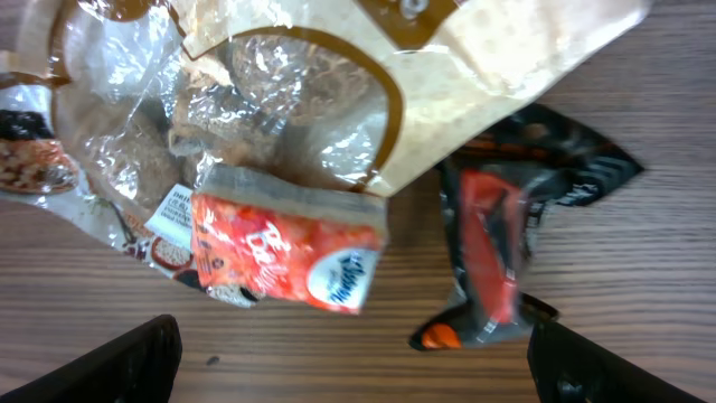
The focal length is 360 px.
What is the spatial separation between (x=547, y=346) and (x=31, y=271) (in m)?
0.288

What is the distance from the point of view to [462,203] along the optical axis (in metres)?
0.150

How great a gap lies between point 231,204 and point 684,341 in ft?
0.908

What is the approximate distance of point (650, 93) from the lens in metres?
0.149

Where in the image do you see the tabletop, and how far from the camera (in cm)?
(627, 325), 21.7 cm

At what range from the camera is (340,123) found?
0.122 metres

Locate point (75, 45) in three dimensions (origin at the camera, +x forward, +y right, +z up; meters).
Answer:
(0.137, -0.107, 0.059)

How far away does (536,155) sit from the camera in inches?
5.84

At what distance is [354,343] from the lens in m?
0.240

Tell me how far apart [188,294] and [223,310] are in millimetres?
24

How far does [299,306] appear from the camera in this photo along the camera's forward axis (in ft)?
0.742

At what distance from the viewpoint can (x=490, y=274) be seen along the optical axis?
0.480 feet

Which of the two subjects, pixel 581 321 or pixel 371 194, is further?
pixel 581 321

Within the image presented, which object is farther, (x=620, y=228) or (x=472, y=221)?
(x=620, y=228)

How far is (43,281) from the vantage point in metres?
0.231

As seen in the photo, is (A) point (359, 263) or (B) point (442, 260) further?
(B) point (442, 260)

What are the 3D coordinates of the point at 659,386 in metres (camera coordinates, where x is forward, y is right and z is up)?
(0.060, 0.051, -0.031)

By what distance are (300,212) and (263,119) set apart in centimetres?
3.5
